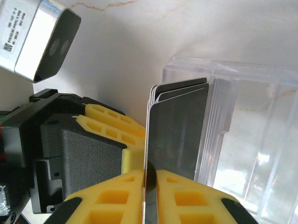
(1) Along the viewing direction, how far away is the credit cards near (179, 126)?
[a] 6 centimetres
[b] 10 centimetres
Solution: b
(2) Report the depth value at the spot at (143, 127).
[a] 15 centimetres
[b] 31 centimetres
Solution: a
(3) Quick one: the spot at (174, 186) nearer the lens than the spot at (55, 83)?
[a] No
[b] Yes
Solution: b
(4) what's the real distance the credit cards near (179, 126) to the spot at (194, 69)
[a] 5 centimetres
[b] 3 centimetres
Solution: a
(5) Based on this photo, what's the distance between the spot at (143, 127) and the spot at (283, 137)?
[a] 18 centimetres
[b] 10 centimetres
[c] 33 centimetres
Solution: b
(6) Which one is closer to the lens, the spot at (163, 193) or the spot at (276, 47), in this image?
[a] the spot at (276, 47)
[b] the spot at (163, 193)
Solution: b
